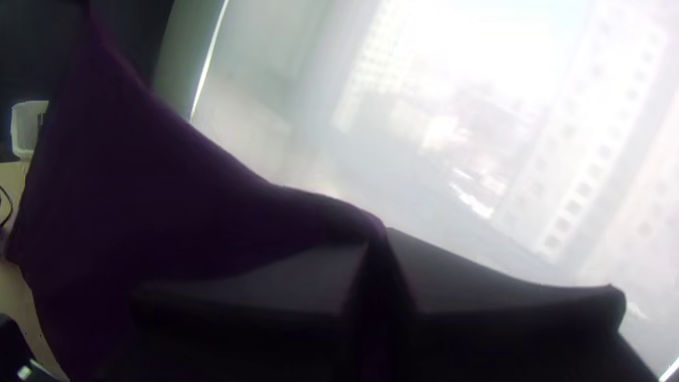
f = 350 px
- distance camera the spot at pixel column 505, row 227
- 73.9 cm
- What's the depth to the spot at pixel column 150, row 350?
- 3.9 cm
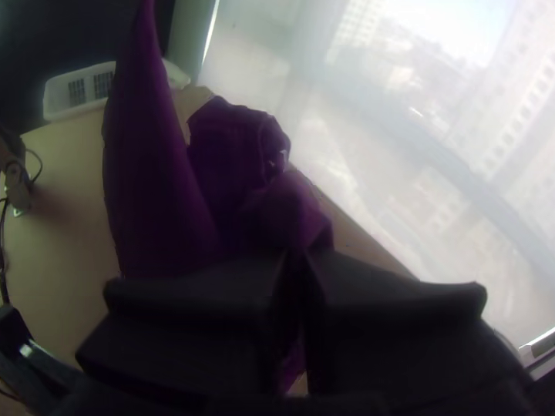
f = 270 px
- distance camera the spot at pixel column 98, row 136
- 57.7 cm
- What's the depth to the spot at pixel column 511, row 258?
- 52.7 cm
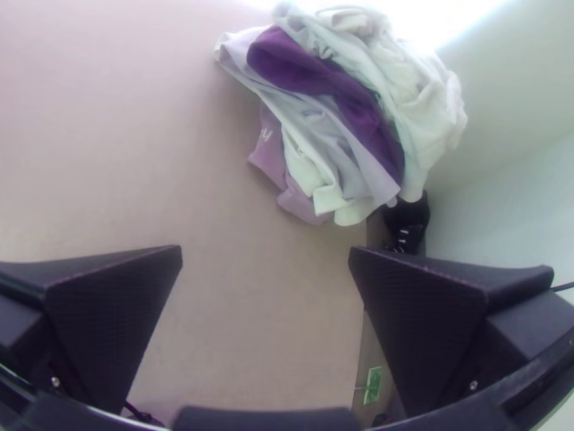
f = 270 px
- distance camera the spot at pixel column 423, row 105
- 23.0 cm
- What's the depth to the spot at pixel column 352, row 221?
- 32.0 cm
